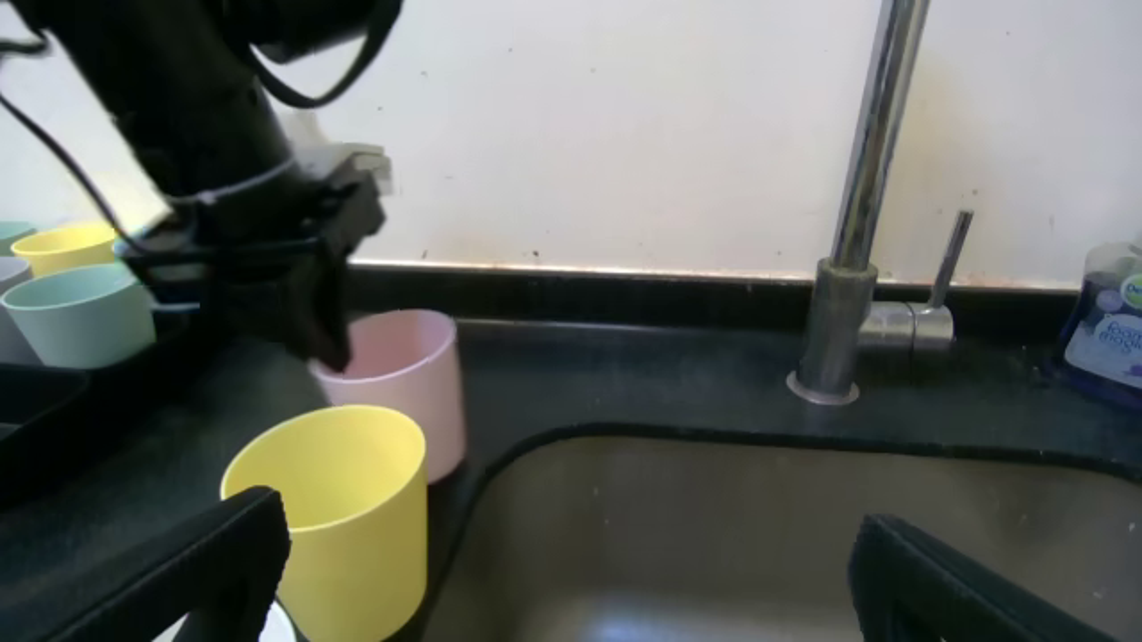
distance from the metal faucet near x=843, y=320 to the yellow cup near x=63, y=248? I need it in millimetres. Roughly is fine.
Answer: 623
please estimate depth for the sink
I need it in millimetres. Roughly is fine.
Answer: 373
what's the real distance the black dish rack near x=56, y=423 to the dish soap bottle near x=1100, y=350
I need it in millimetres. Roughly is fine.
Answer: 663
